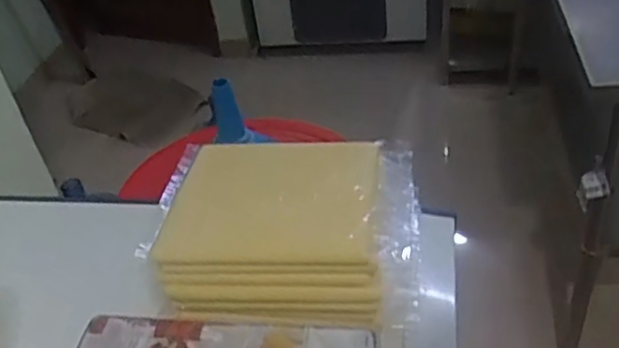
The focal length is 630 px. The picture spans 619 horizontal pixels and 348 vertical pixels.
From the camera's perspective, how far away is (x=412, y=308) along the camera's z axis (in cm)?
67.2

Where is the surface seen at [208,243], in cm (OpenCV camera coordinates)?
(-10.7, 7.4, 66.5)

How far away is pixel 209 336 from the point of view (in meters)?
0.62

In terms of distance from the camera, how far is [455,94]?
2.88m

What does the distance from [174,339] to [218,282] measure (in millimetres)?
81

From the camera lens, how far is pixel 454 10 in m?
2.81

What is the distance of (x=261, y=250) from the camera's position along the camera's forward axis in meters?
0.66

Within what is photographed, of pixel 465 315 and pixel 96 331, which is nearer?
pixel 96 331

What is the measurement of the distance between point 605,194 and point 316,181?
781 mm

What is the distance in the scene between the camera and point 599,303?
68.64 inches

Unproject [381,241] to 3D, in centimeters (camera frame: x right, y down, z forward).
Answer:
(7.4, 6.9, 64.5)

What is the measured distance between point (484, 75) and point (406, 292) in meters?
2.24

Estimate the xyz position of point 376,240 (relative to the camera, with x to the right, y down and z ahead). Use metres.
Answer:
(0.068, 0.068, 0.639)

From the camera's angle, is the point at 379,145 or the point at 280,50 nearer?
the point at 379,145

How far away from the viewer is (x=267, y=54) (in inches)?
115.77

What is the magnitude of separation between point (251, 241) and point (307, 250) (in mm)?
61

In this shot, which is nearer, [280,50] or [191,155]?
[191,155]

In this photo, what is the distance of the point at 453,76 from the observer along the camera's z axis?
278.6 cm

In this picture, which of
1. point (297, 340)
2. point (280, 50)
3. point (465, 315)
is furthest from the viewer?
point (280, 50)

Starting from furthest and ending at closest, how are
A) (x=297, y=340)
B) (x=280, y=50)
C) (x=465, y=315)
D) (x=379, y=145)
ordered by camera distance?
(x=280, y=50) → (x=465, y=315) → (x=379, y=145) → (x=297, y=340)

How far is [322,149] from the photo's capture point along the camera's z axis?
2.508 ft

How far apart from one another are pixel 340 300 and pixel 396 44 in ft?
7.79

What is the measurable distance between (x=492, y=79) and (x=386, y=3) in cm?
56.9
